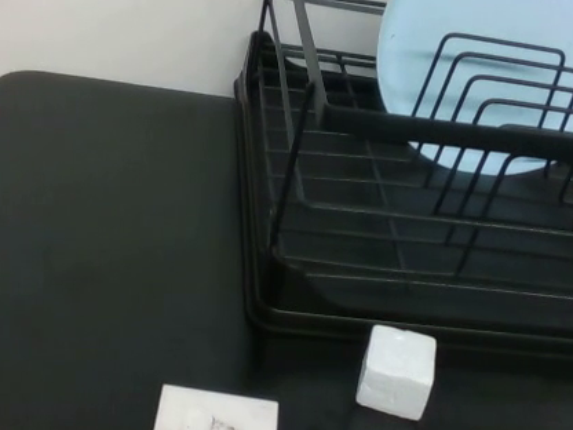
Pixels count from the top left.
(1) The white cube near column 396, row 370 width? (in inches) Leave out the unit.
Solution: 1.5
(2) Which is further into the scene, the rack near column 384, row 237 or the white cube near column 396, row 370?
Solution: rack
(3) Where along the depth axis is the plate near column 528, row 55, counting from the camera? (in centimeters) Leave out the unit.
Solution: 63.8
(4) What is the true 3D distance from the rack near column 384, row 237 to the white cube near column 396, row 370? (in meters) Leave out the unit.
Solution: 0.125
